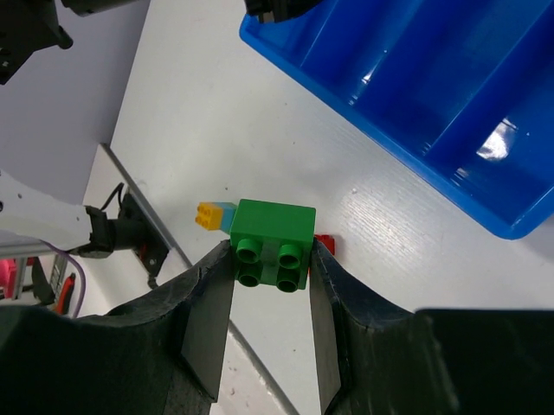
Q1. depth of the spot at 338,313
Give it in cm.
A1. 7.3cm

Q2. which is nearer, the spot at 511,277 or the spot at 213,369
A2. The spot at 213,369

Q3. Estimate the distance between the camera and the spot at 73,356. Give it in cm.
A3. 4.1cm

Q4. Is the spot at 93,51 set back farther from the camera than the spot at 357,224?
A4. Yes

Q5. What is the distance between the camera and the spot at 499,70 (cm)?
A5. 24.2cm

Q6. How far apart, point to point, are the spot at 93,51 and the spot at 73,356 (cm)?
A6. 84.3cm

